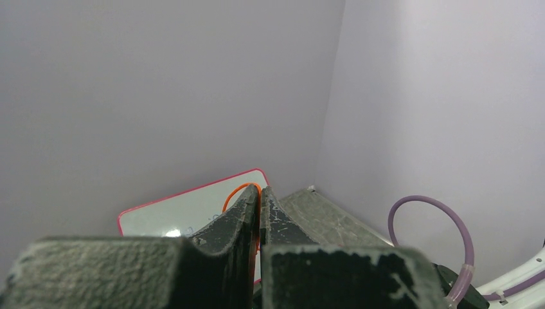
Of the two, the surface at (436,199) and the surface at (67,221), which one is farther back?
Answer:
surface at (436,199)
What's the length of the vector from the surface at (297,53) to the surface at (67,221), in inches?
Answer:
29.6
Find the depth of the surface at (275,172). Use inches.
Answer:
40.7
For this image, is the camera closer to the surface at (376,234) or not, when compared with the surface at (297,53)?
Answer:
no
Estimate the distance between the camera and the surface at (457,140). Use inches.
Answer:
29.7
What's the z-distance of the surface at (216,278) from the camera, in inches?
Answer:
1.9
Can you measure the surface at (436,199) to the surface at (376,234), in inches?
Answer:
9.3
